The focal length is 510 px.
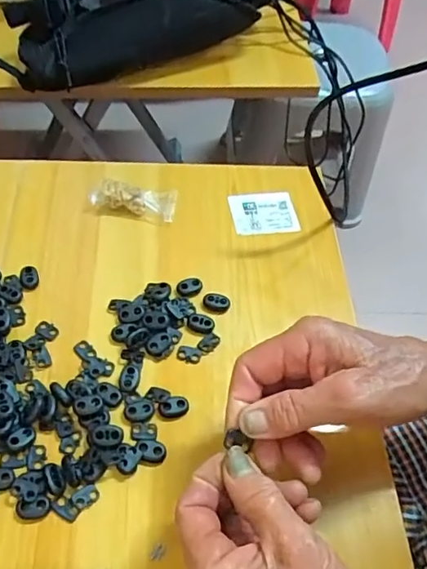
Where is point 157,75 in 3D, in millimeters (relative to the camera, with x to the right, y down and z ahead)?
(-67, -234, 600)

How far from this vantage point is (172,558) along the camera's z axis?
1.006ft

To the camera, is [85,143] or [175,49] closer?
[175,49]

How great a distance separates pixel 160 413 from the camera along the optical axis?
360mm

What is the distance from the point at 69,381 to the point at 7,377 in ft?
0.15

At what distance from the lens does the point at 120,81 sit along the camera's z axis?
58.2 cm

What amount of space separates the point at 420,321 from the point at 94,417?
84.8 cm

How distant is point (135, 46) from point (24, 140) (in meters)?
0.78

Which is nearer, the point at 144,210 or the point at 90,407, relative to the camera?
the point at 90,407

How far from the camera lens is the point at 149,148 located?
1.38 m

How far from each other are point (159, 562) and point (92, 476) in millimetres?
68

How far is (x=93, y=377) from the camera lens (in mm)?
370

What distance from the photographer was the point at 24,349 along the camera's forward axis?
14.67 inches

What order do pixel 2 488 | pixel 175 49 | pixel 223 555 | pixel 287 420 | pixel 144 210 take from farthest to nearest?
1. pixel 175 49
2. pixel 144 210
3. pixel 2 488
4. pixel 287 420
5. pixel 223 555

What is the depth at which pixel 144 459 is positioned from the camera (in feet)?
1.11

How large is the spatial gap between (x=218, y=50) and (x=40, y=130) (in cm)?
73.9

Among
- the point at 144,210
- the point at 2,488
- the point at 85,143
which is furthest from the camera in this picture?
the point at 85,143

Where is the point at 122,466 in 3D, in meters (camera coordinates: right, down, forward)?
(-0.062, 0.123, 0.330)

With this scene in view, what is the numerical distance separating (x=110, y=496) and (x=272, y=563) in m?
0.13

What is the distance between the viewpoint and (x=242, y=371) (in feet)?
0.98

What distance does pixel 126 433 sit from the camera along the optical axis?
34.8cm

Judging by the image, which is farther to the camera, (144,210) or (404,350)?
(144,210)

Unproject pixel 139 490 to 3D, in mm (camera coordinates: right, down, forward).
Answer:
(-50, 138, 328)
